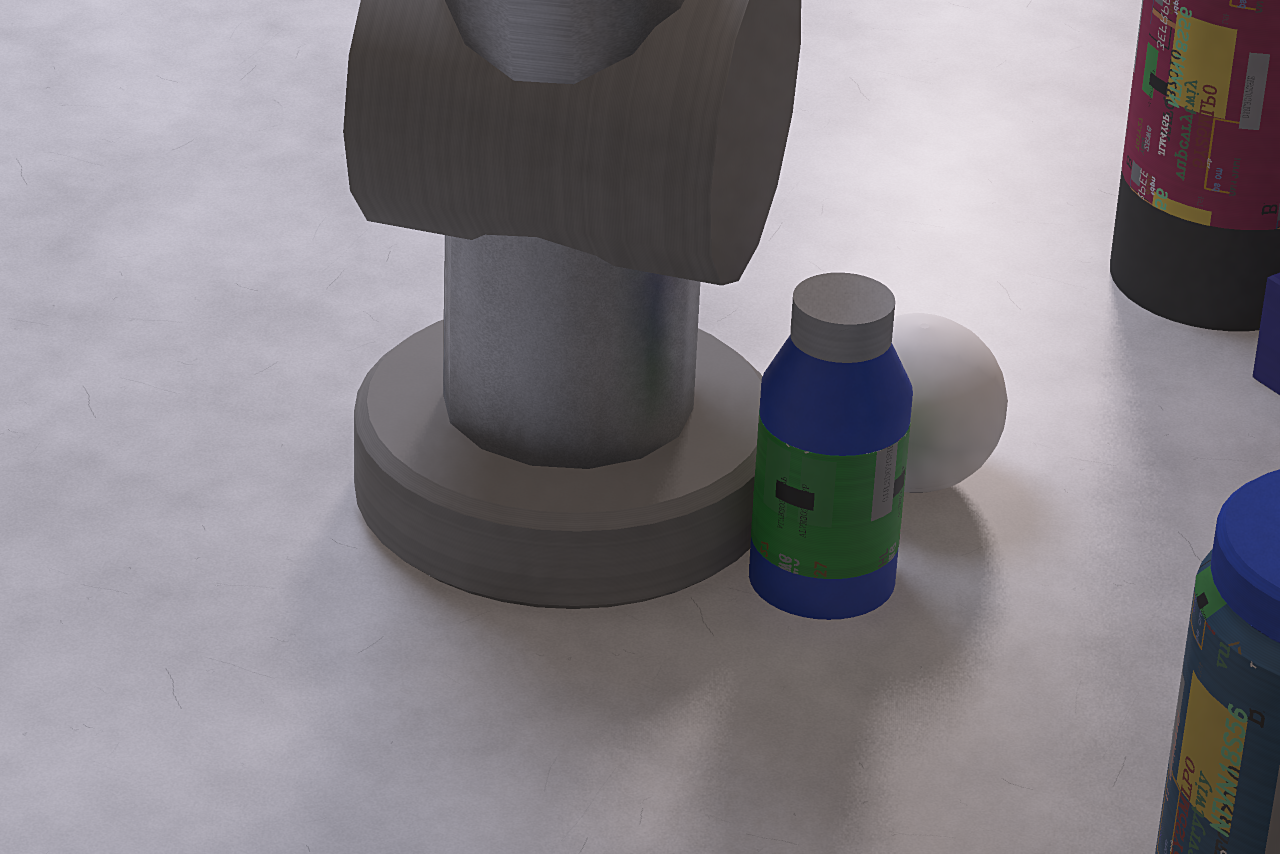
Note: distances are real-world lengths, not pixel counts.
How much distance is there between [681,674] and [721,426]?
0.294ft

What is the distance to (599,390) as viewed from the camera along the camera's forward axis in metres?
1.07

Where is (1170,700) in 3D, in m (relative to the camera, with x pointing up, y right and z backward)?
(-0.080, 0.156, -1.058)

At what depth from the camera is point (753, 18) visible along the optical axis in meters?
1.02

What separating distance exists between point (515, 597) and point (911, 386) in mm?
134

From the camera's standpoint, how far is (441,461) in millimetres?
1087

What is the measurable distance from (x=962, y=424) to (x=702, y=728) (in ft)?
0.47

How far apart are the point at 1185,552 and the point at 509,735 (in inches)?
9.15

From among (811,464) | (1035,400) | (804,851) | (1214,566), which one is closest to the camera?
(1214,566)

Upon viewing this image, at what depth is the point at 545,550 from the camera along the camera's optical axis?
1.07 metres

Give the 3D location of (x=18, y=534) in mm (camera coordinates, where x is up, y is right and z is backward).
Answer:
(-33, -191, -1107)

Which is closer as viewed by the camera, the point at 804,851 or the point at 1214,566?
the point at 1214,566

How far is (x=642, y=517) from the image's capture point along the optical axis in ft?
3.51

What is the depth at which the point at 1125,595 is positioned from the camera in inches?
43.40

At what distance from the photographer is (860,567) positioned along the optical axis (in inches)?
42.43

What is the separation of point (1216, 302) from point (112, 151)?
0.40 metres

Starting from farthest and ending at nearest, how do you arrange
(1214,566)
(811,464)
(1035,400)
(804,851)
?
1. (1035,400)
2. (811,464)
3. (804,851)
4. (1214,566)

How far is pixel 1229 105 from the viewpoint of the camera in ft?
3.92

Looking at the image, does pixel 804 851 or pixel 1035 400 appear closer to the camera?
pixel 804 851

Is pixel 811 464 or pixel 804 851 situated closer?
pixel 804 851

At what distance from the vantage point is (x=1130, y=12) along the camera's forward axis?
1.45m

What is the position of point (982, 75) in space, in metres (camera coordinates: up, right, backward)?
(0.136, 0.133, -1.397)

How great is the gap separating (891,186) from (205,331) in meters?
0.27
